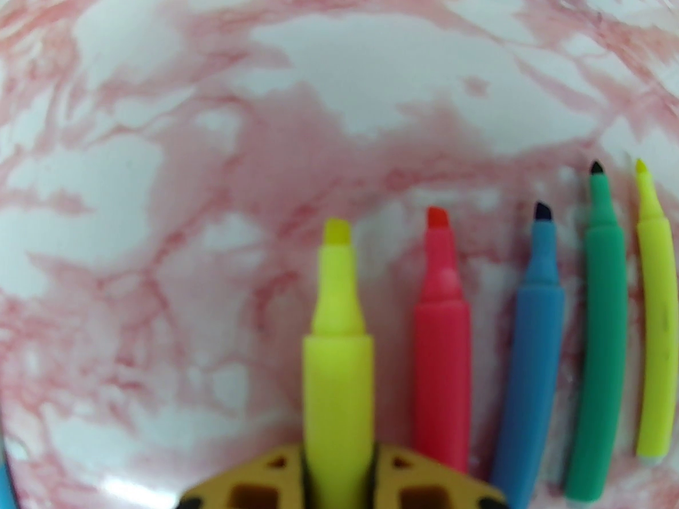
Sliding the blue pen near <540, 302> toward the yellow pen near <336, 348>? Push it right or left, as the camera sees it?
left

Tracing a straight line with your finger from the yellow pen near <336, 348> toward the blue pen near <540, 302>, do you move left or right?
right

